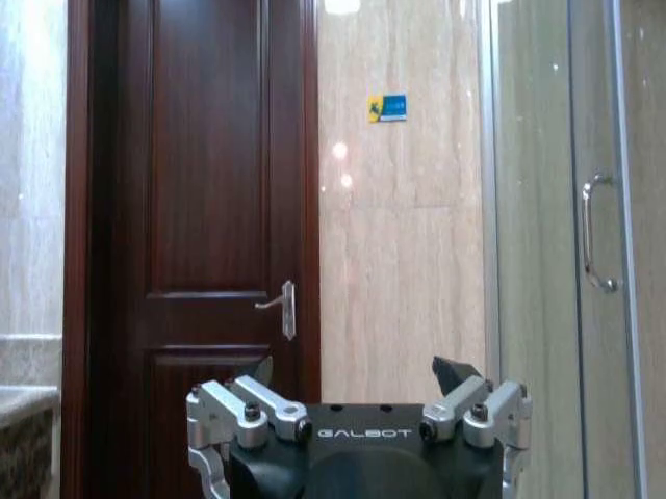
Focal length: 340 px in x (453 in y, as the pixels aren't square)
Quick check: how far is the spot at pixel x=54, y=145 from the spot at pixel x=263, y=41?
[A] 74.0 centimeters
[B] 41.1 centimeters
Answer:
A
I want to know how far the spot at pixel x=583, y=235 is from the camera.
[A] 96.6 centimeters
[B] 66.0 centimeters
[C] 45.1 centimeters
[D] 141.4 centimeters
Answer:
B
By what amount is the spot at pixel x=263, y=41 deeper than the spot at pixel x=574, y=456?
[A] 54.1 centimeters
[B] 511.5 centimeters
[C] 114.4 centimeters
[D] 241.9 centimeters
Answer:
A
